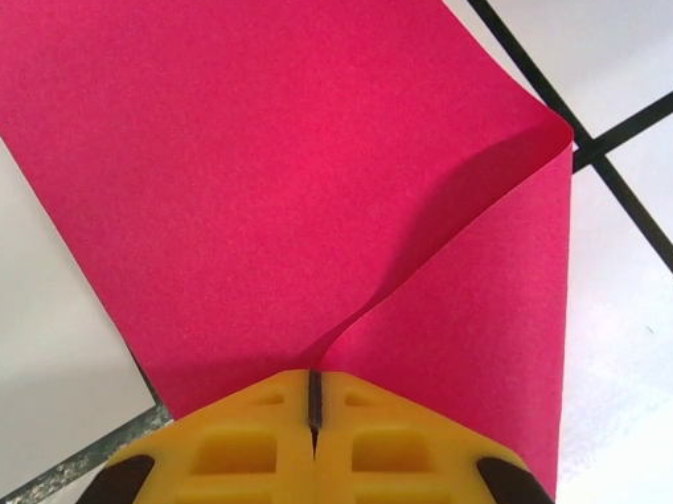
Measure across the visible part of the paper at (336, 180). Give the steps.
True size ≈ 9.6 cm
Endpoints: (113, 318), (506, 77)
Size in pixels = sqrt((506 - 113)^2 + (318 - 77)^2) = 461 px
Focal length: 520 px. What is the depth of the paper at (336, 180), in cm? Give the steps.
Distance = focal length * true size / size in pixels = 520 * 9.6 / 461 = 10.8 cm
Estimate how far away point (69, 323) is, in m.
0.100
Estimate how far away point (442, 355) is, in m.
0.096
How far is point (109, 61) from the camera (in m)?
0.112
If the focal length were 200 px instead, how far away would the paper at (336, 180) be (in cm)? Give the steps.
Distance = focal length * true size / size in pixels = 200 * 9.6 / 461 = 4.2 cm
